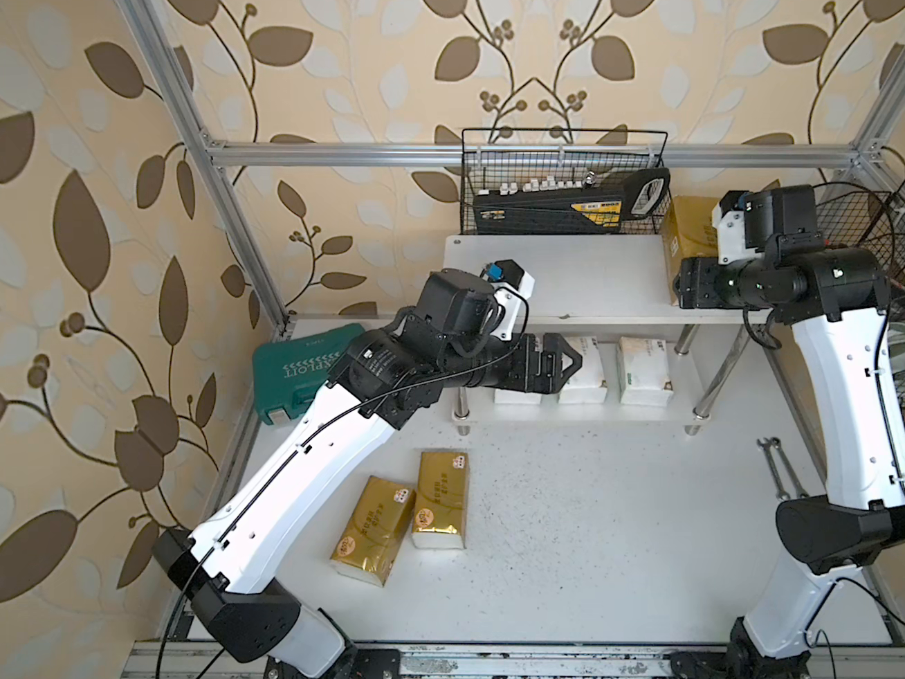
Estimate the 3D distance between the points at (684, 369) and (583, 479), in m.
0.33
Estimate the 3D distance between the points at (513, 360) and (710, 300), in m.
0.28
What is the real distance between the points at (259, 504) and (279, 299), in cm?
91.6
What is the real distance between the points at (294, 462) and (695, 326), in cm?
83.4
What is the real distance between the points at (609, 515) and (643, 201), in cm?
55.7
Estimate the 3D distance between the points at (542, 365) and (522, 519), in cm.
44.8
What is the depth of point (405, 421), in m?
0.48
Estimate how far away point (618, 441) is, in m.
1.02
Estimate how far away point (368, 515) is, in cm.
84.5
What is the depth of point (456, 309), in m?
0.47
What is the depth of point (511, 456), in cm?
99.6
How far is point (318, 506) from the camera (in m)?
0.44
